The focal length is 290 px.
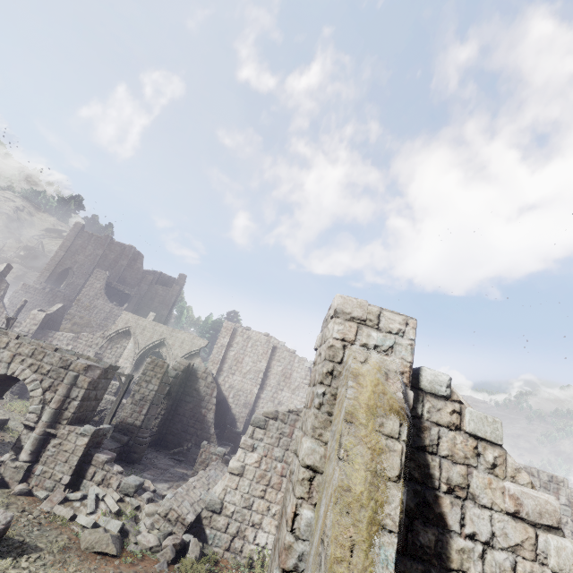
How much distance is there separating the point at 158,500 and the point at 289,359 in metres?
21.9

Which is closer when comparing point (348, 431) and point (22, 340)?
point (348, 431)

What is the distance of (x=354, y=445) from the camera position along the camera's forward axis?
3090 millimetres

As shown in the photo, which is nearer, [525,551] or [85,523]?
[525,551]

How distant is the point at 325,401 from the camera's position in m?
4.12

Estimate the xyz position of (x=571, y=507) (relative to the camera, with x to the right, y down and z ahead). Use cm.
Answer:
(1419, 1098, 1426)

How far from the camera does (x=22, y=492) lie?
10633mm

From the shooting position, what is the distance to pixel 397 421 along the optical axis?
3334 millimetres

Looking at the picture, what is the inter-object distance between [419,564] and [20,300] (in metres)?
56.4

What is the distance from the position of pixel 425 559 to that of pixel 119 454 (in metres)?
16.6

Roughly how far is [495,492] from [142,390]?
17283mm

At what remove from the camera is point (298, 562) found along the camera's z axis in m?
3.39

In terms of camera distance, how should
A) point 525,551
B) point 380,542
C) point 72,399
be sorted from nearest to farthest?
point 380,542 → point 525,551 → point 72,399

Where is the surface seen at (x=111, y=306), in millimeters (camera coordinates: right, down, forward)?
(-25258, 2907, 41344)

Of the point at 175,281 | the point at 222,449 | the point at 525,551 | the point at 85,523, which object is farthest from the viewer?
the point at 175,281

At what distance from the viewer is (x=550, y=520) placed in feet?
12.7

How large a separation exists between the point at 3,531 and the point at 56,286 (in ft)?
170

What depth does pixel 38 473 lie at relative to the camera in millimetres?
11086

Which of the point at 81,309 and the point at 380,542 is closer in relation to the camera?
the point at 380,542

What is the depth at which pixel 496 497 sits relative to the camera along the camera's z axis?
397 centimetres

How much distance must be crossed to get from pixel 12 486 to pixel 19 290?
43.7m

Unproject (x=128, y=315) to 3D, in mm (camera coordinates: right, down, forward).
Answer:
(-17943, 3304, 32531)

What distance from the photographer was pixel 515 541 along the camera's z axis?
150 inches
